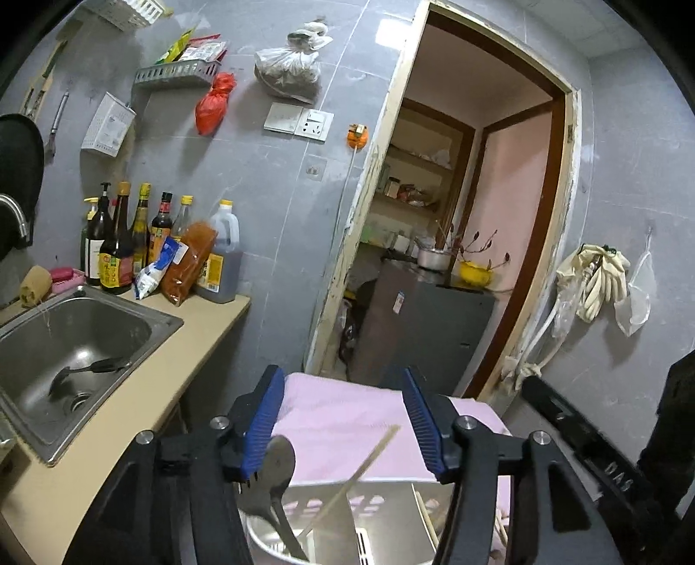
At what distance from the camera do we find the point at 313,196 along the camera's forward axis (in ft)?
2.150

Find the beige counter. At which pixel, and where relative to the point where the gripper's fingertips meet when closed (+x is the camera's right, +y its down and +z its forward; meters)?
(165, 378), offset (-0.271, 0.080, 0.199)

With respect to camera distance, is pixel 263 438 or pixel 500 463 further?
pixel 263 438

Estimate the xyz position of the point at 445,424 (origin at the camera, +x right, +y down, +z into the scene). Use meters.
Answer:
(0.034, 0.041, 0.078)

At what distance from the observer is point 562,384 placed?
2.227 feet

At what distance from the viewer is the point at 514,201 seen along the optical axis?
1.208m

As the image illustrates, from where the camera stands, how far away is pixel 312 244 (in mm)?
698

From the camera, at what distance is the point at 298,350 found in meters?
0.795

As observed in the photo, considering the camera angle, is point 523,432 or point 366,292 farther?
point 366,292

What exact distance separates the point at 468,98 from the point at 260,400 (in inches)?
95.89

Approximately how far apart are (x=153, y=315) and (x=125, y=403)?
267 millimetres

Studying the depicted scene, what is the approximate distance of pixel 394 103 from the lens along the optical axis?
58.5cm

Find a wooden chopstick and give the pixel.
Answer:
(360, 470)

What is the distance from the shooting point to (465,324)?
48.58 inches

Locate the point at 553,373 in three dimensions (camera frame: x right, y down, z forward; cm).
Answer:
(77.5, 26.0, 73.6)

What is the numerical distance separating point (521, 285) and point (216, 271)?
104.3 cm

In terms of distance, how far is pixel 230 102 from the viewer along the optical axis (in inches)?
21.29

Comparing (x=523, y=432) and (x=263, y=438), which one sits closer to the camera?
(x=263, y=438)

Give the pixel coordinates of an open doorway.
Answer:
(456, 244)

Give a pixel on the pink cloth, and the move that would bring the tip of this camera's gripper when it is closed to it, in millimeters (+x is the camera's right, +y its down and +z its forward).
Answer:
(347, 417), offset (7, 142, 256)

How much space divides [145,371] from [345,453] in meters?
0.325

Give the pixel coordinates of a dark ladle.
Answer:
(94, 367)

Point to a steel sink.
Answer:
(65, 343)
